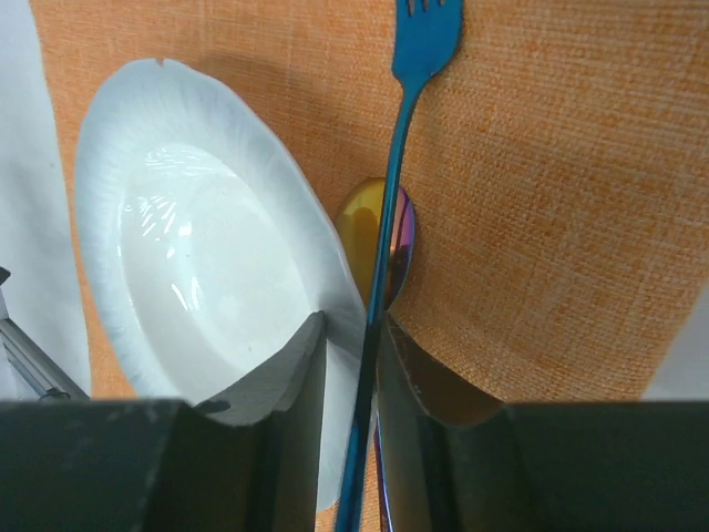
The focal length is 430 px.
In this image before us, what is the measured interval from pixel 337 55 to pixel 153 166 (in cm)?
10.4

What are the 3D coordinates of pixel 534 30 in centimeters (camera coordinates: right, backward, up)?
(4.7, -11.2, 6.3)

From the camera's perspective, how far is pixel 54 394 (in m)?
0.552

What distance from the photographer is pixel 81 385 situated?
0.498 metres

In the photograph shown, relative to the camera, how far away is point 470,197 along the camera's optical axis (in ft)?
0.447

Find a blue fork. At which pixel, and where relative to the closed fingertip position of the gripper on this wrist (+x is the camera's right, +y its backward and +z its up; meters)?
(425, 32), offset (0.022, 0.022, 0.088)

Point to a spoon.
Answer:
(359, 223)

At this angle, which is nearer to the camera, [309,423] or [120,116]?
[309,423]

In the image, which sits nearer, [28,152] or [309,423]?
[309,423]

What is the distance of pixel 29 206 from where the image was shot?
0.437 meters

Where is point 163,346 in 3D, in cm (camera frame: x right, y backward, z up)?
(-11.0, -24.6, -4.3)

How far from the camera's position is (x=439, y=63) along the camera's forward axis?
12.7 centimetres

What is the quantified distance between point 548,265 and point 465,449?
94 millimetres

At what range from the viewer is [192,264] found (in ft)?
0.760

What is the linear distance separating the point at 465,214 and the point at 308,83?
0.080 meters

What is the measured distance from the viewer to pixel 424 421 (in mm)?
62

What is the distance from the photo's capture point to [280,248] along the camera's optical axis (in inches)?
7.36

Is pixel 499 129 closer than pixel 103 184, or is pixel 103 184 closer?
pixel 499 129

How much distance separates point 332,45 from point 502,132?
0.071 metres
